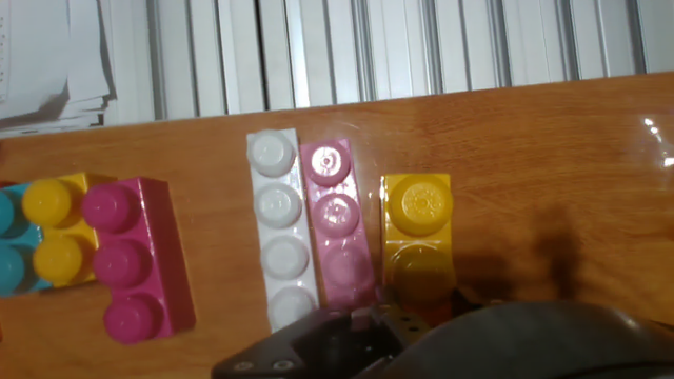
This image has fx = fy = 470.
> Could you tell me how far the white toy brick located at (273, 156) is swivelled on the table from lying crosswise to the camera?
82°
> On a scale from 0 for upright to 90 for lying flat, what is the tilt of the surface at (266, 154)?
84°
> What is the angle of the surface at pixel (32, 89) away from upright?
65°
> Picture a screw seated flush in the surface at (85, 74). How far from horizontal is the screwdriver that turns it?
87°
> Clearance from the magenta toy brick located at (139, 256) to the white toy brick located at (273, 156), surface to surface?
5cm
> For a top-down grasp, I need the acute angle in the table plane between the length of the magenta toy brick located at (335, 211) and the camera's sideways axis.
80°
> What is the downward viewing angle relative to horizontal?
86°
